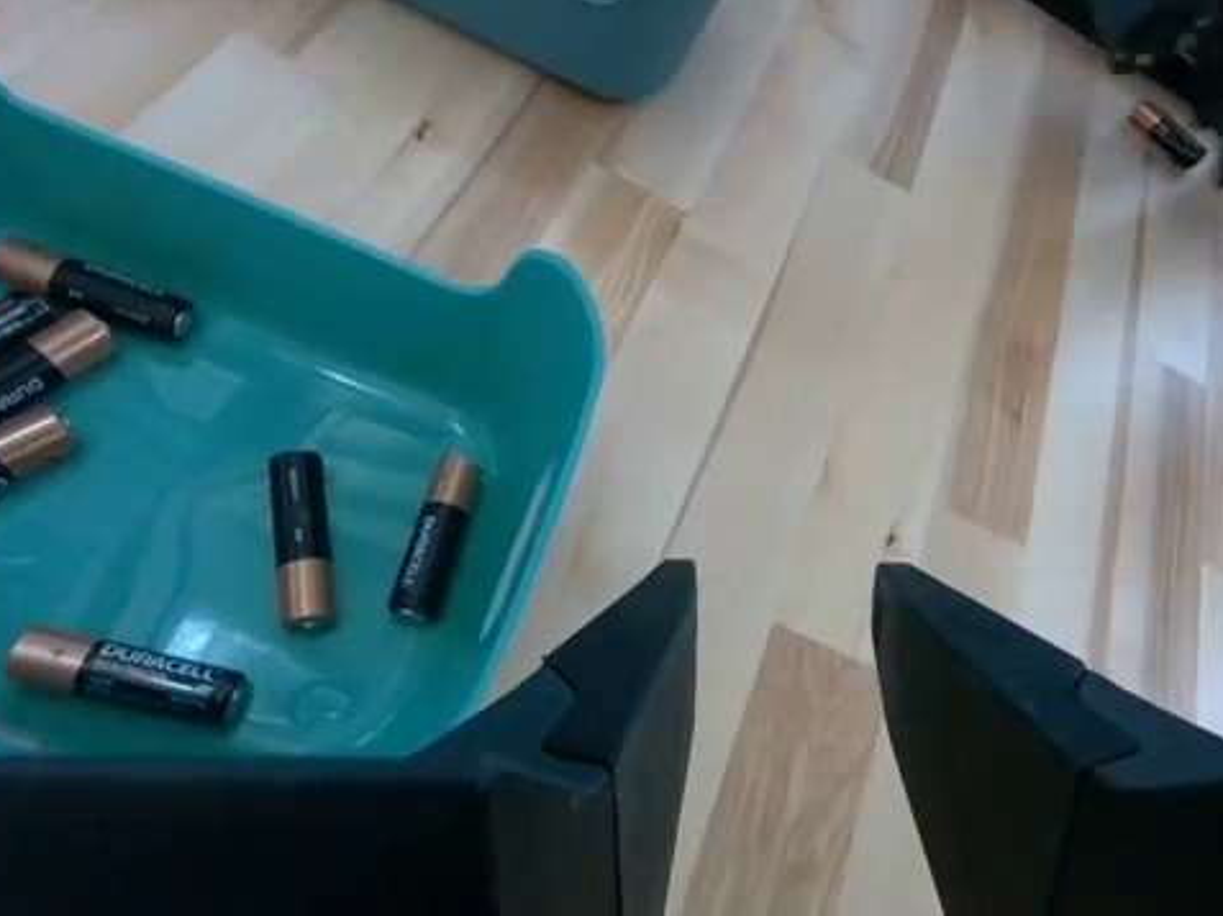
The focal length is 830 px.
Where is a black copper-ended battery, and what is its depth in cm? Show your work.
Position in the image: (416, 599)
Endpoints: (411, 622), (465, 458)
Apparent size = √((465 − 411)² + (622 − 458)²) = 173 px
Physical size ≈ 5.0 cm
Depth = focal length × physical size ÷ apparent size = 830 × 5.0 ÷ 173 = 24.0 cm
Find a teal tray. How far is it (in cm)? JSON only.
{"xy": [355, 360], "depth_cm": 25.5}
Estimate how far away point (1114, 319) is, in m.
0.405
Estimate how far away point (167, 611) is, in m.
0.214
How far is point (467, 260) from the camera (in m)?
0.293
